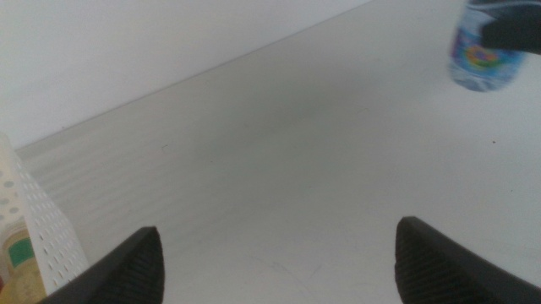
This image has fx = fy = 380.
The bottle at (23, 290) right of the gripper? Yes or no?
No.
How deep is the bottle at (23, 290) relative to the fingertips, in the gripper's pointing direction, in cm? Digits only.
16.5
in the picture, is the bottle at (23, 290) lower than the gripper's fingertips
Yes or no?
Yes.
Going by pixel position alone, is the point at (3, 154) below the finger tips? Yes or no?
No.
